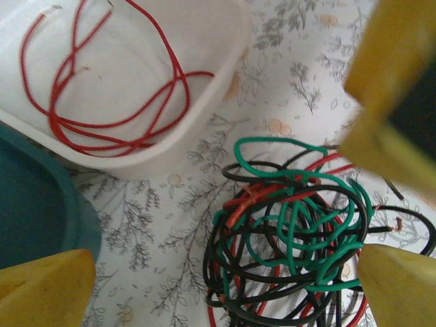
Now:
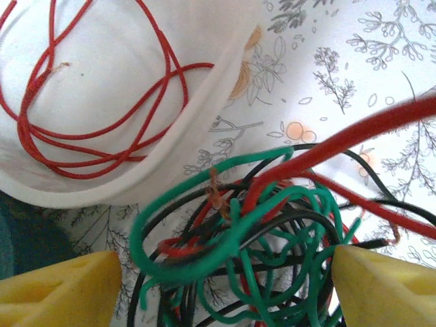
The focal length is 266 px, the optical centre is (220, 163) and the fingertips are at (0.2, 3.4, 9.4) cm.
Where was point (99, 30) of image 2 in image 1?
[114, 41]
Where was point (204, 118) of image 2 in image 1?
[205, 114]
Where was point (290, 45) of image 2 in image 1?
[271, 60]
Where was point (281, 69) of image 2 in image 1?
[264, 78]
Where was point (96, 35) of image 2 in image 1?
[111, 45]
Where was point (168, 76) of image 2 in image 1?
[174, 81]
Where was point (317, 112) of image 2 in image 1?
[292, 112]
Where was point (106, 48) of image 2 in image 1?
[120, 56]
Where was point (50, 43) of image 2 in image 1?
[71, 50]
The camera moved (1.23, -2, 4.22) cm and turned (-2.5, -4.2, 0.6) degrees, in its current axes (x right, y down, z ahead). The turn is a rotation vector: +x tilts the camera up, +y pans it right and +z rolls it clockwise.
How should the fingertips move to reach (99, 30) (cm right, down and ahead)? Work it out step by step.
Match in image 1: (114, 41)
Lens distortion: small
With the camera's turn undone = (114, 41) rotated by (2.5, 4.2, -0.6) degrees = (133, 31)
Disparity in x = 133 − 99 = 34 px
Pixels from centre = 133 − 220 = -87 px
Depth = (focal length × move right − pixels from centre × move ahead) ÷ disparity = (266 × 1.23 − (-87) × 4.22) ÷ 34 = (327.18 − (-367.14)) ÷ 34 = 694.32 ÷ 34 = 20.4 cm
Right of the camera ≈ -9.4 cm
Down from the camera ≈ -10.3 cm
From the fingertips = (right, down, depth) − fingertips = (-9.4, -10.3, 20.4) − (0.2, 3.4, 9.4) = (-9.6, -13.7, 11.0) cm
Would the fingertips close on that exact spot? no
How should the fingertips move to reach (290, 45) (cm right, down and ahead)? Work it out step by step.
Match in image 1: (271, 60)
Lens distortion: small
With the camera's turn undone = (271, 60) rotated by (2.5, 4.2, -0.6) degrees = (291, 44)
Disparity in x = 291 − 290 = 1 px, too small to triangulate
Estimated depth ≈ 19.6 cm
Right of the camera = (x − centre x) × depth ÷ focal length = (290 − 220) × 19.6 ÷ 266 = 5.2 cm
Down from the camera = (y − centre y) × depth ÷ focal length = (45 − 163) × 19.6 ÷ 266 = -8.7 cm
From the fingertips = (right, down, depth) − fingertips = (5.2, -8.7, 19.6) − (0.2, 3.4, 9.4) = (5.0, -12.1, 10.2) cm
Would the fingertips close on that exact spot? no
